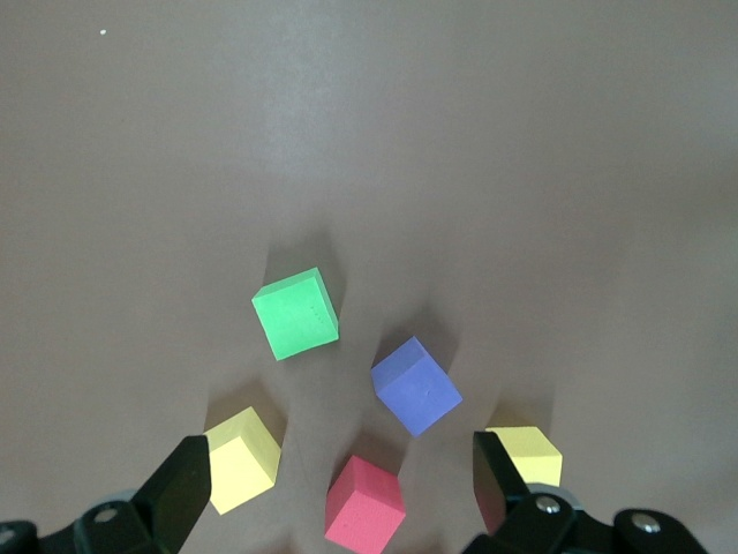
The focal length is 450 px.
[request] What depth would a depth sensor at the camera report for the spot at pixel (329, 279)? Report lengths in cm. Round it. Don't use digits.
[reply] Forty-five centimetres.
[request] Give me the range from the camera to the spot at pixel (715, 208). Report lengths in cm. Round it. Don't use digits.
[reply] Forty-seven centimetres.
[request] Tell me how far into the scene the spot at pixel (630, 57) sits, measured from the camera. Report lengths in cm. Round it. Don't use digits.
[reply] Forty-four centimetres.
[request] How far off is the spot at pixel (70, 97) from whoever took this picture? Report lengths in cm. Round it. Don't use digits.
[reply] Forty centimetres.
[request] What distance is the spot at pixel (371, 170) from the camera at? Report lengths in cm. Round it. Don't use digits.
[reply] Forty-four centimetres.
[request] What distance is the spot at pixel (17, 85) from the camera at? Report lengths in cm. Round it. Don't use digits.
[reply] Forty centimetres.
